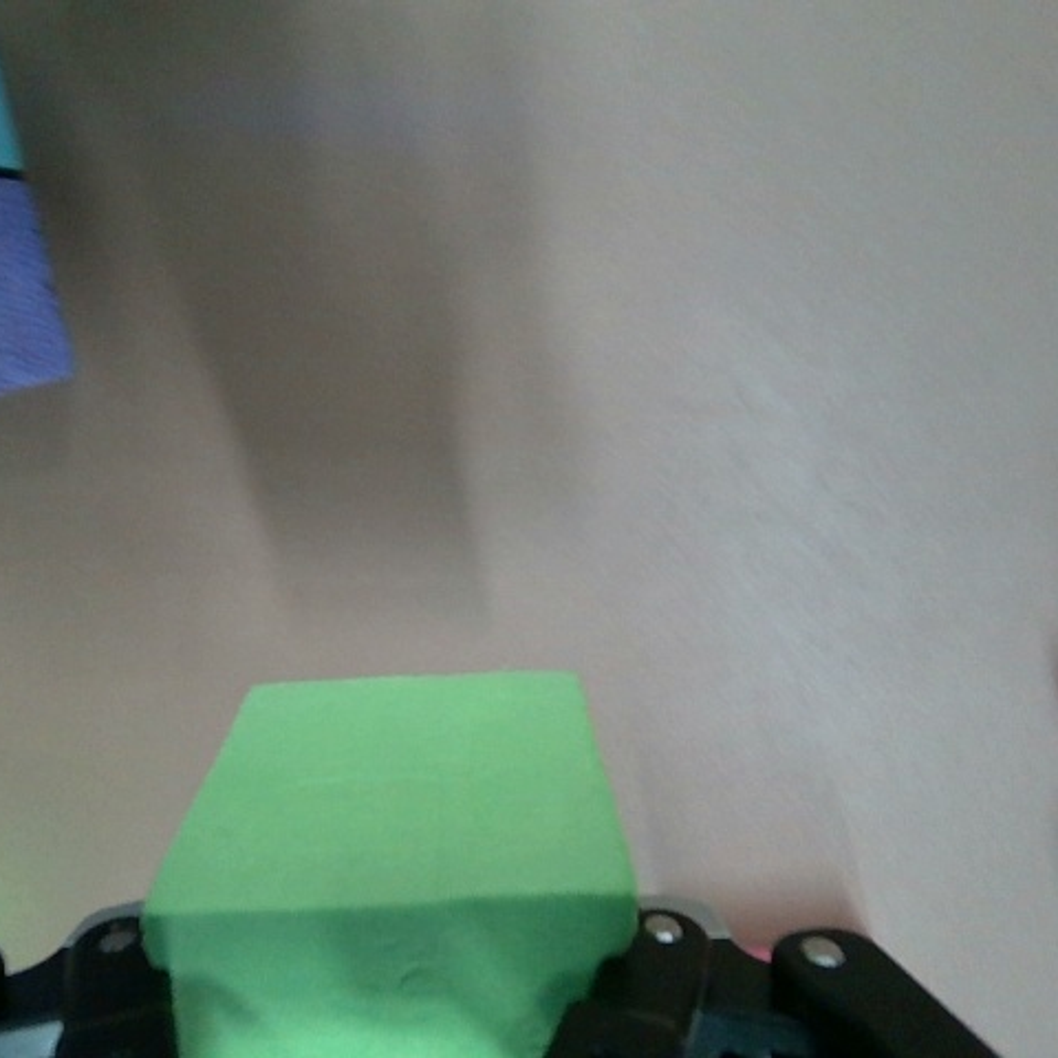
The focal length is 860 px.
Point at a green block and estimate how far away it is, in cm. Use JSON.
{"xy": [397, 876], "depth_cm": 10.1}
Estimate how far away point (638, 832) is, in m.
0.30
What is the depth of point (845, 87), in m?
0.22
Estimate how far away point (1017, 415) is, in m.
0.24
